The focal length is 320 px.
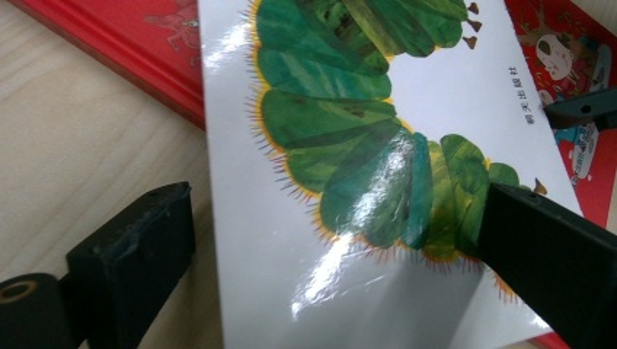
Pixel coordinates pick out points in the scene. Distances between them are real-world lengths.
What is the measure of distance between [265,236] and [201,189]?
40 millimetres

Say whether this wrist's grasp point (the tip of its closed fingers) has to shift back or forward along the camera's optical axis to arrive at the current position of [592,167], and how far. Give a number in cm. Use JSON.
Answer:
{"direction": "forward", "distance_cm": 3.1}

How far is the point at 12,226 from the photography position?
90 mm

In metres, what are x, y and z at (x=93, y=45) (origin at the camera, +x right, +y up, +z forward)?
(-0.067, 0.041, 0.098)

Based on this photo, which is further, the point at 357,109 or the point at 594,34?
the point at 594,34

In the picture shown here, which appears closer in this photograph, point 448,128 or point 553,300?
point 553,300

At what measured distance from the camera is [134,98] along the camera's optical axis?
10.7cm

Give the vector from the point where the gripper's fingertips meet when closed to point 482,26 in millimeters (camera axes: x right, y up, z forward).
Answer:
(55, 62, 2)

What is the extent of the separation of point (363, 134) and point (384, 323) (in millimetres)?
50

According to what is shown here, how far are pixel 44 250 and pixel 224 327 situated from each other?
6.2cm

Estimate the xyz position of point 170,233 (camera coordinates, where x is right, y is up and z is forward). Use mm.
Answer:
(-32, -13, 72)

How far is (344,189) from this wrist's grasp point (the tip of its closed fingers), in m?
0.030

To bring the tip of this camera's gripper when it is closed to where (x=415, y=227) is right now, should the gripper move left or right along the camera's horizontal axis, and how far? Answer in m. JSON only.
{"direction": "right", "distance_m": 0.020}

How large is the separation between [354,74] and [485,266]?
0.219ft

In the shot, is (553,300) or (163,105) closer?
(553,300)

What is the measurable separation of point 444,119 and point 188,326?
10.1cm

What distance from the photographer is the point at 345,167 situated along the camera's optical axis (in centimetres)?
8.5

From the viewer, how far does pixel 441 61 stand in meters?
0.103

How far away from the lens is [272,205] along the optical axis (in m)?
0.079

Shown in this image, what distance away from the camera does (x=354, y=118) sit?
0.292ft

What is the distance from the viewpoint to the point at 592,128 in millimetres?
151

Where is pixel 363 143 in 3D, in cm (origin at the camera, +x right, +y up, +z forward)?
(1.5, 0.9, 8.8)

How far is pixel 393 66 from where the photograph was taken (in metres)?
0.097

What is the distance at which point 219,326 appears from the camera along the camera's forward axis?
0.322ft

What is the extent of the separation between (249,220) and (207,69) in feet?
0.138

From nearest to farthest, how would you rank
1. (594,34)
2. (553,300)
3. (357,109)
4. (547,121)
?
(553,300) < (357,109) < (547,121) < (594,34)

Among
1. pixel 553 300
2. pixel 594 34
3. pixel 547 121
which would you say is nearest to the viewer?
pixel 553 300
